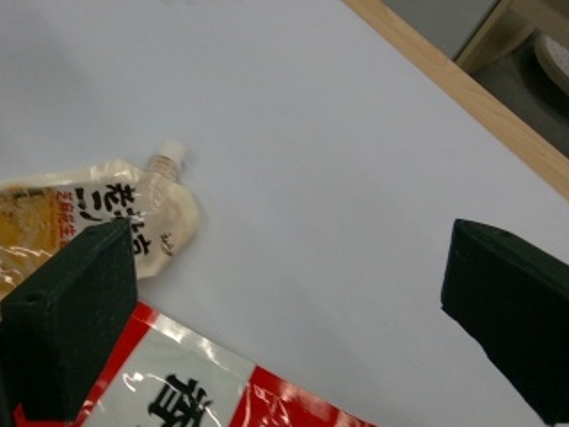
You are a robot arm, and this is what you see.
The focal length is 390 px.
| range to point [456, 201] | 310 mm |
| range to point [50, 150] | 240 mm |
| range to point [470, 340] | 250 mm |
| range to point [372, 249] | 266 mm |
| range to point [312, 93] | 333 mm |
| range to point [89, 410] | 162 mm |
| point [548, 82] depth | 1666 mm |
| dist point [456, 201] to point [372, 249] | 92 mm |
